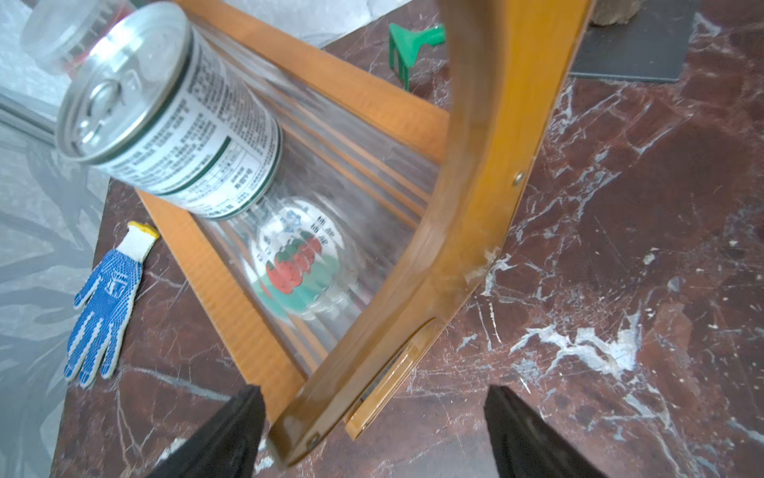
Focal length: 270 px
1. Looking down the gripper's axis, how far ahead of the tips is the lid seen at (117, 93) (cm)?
5.9
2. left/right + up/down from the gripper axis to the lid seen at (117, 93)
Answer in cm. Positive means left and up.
(10.5, 8.9)
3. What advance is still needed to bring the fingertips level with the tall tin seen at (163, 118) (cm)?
4.8
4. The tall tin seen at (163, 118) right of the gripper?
no
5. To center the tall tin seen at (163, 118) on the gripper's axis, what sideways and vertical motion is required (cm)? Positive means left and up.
(8.2, 8.1)
